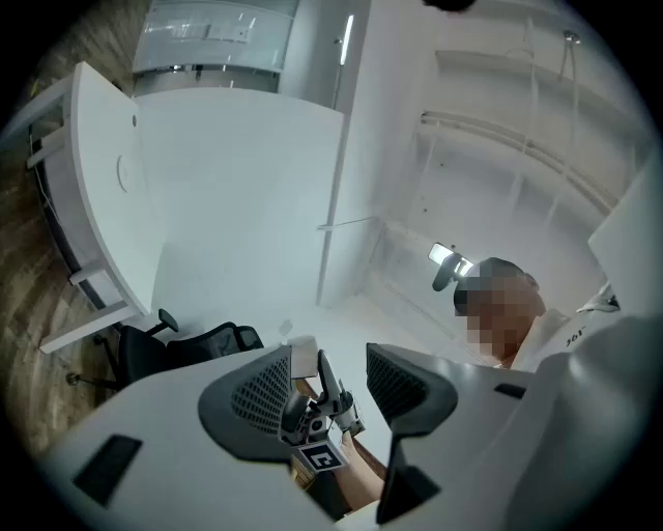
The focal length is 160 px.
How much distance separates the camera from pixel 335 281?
7.232 feet

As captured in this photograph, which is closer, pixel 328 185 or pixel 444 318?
pixel 328 185

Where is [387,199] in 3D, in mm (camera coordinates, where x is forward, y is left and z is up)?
(2000, -796, 915)

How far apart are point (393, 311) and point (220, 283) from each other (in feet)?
8.509

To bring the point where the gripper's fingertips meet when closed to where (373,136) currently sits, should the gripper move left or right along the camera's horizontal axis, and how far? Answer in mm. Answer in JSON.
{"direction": "right", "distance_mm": 422}

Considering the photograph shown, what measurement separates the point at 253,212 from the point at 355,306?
2.243 meters

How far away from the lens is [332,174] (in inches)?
51.50

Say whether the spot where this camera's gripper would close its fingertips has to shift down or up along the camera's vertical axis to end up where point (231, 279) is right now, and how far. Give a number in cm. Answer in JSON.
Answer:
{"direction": "down", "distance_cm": 6.5}

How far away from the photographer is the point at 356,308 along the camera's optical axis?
2.675m

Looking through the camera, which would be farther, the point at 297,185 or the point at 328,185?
the point at 328,185

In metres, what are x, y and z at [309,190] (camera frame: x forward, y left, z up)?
(1.253, 0.182, 0.645)

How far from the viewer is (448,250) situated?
1.382m

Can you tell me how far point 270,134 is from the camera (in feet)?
2.671

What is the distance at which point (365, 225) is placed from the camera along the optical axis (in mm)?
1976

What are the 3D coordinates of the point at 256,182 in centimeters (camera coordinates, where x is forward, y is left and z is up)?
(94.1, 51.0, 57.5)

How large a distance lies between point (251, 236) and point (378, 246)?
75.98 inches

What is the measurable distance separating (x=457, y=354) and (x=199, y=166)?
3.718 m

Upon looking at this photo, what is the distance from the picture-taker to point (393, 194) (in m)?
2.005

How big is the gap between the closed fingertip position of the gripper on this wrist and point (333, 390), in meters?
0.194

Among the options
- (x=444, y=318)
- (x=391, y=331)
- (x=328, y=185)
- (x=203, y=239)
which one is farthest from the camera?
(x=391, y=331)

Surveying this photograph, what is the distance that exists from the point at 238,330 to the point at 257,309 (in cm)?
50.3

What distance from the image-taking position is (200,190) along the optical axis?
729 millimetres

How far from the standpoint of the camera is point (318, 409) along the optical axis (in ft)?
0.708

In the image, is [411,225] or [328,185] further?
[411,225]

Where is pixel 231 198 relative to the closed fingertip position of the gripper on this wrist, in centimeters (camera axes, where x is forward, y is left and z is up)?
(78.0, 66.5, 49.8)

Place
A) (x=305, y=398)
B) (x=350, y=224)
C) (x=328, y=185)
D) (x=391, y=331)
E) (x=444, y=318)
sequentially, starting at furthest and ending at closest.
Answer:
(x=391, y=331) > (x=444, y=318) > (x=350, y=224) > (x=328, y=185) > (x=305, y=398)

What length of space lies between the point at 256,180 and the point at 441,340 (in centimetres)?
317.9
